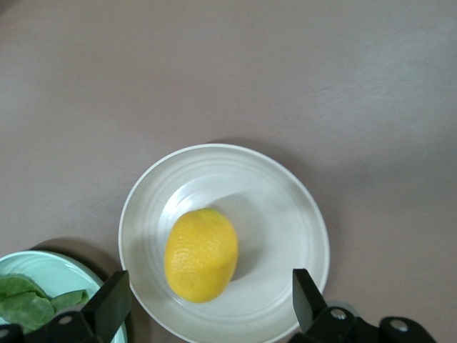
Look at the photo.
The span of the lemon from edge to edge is 6.0 cm.
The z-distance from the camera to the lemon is 21.7 cm.
